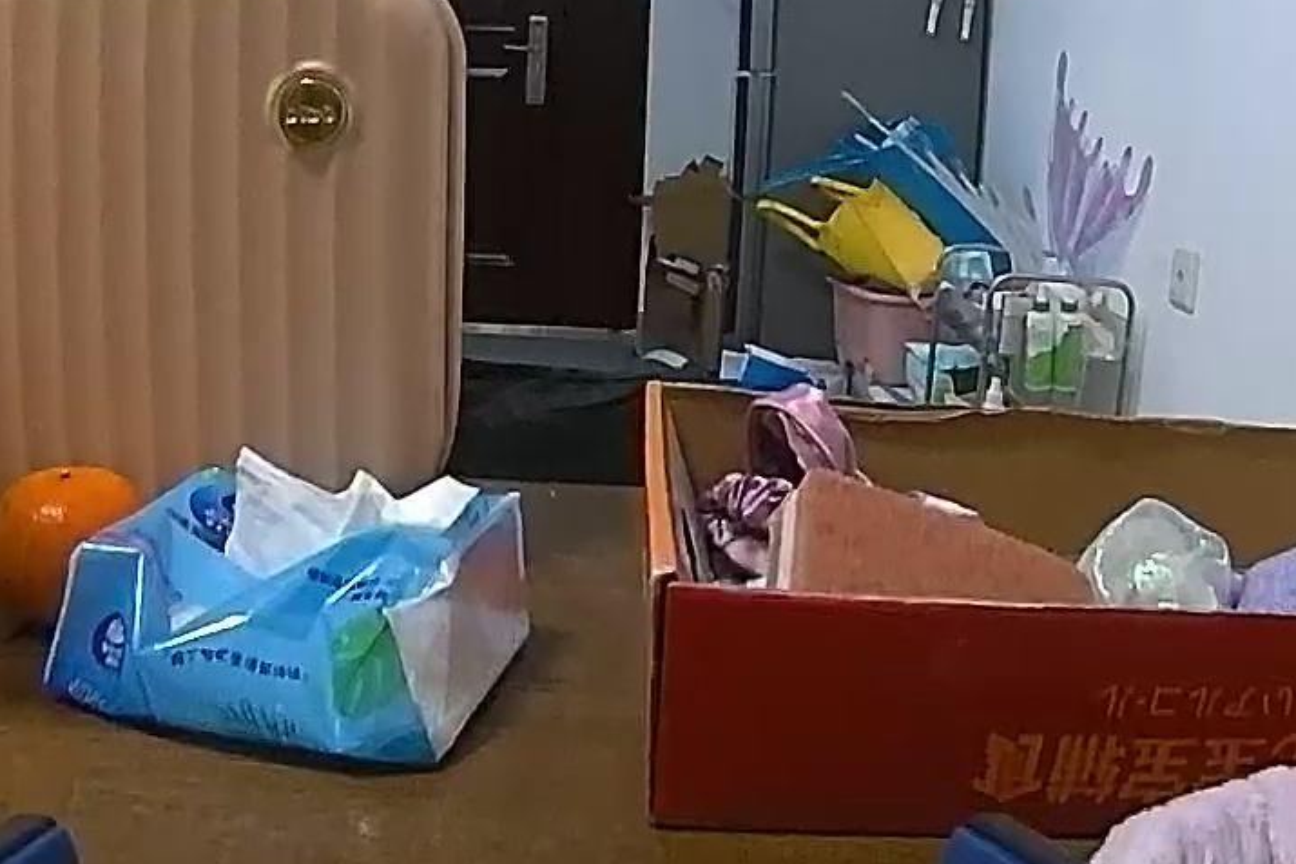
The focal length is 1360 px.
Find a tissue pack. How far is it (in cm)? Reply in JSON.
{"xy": [303, 624], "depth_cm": 38.4}
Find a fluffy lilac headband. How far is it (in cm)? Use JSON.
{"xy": [1293, 857], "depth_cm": 25.2}
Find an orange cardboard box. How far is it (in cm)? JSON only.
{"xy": [1064, 718], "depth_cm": 33.1}
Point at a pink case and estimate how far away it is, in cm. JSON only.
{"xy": [140, 227], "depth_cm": 48.6}
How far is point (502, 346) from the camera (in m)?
4.71
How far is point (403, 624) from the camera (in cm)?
37.8
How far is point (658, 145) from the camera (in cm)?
468.8
